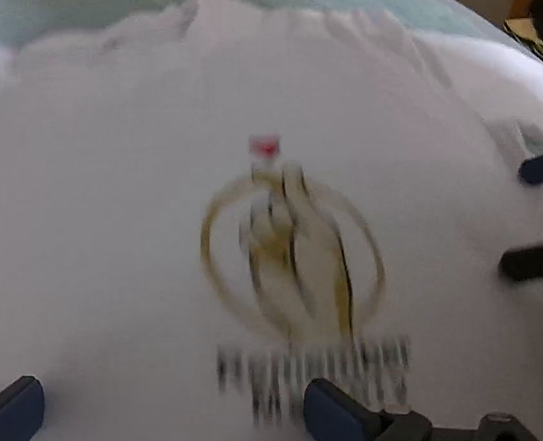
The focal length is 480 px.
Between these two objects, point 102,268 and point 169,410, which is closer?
point 169,410

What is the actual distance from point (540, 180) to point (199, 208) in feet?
0.749

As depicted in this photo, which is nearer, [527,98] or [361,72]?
[361,72]

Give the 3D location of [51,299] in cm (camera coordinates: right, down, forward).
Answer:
(-8.1, 2.8, 16.1)

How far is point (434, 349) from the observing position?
18.4cm

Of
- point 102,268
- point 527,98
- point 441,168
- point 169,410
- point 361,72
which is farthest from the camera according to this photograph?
point 527,98

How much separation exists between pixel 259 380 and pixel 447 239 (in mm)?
124

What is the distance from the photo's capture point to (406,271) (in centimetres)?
20.7

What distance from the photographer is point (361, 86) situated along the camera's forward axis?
1.000 ft

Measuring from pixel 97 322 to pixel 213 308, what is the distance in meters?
0.043

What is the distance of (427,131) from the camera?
289 mm

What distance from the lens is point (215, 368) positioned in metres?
0.158

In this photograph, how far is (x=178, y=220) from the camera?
0.197 m

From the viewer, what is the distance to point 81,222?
0.187m

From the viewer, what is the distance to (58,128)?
22.3 centimetres

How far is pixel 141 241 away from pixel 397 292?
0.359 feet

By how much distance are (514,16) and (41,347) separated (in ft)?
3.971

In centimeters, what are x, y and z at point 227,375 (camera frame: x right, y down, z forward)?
(-1.4, 5.3, 15.8)

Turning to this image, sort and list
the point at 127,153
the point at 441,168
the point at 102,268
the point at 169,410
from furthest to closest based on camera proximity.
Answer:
the point at 441,168
the point at 127,153
the point at 102,268
the point at 169,410

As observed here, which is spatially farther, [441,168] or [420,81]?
[420,81]

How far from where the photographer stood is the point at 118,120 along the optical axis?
235 millimetres

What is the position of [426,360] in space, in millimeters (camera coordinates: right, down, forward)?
(64, 54, 180)

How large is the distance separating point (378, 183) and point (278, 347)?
0.111 metres
